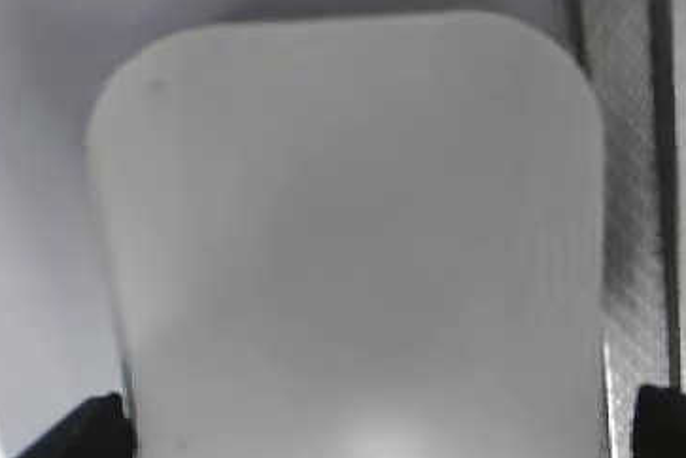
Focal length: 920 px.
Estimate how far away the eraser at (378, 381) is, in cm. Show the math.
Physical span ≈ 6.0 cm
Edges: (129, 384), (600, 380)
Apparent span = √((600 − 129)² + (384 − 380)²) = 471 px
Depth = focal length × physical span / apparent span = 920 × 6.0 / 471 = 11.7 cm
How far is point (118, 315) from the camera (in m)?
0.119
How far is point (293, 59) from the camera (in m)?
0.107
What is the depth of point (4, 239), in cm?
14.9
